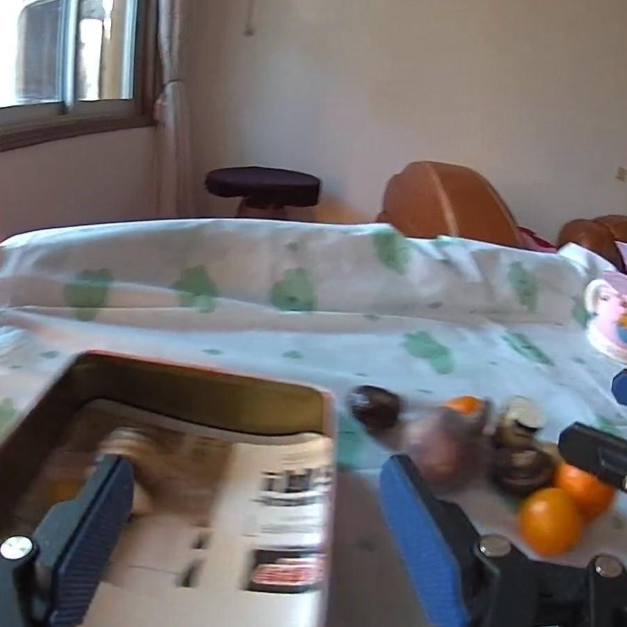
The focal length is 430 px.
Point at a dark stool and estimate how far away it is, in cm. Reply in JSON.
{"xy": [261, 188], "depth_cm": 193.9}
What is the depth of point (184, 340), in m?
0.33
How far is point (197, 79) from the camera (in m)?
2.13
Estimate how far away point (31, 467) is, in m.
0.20
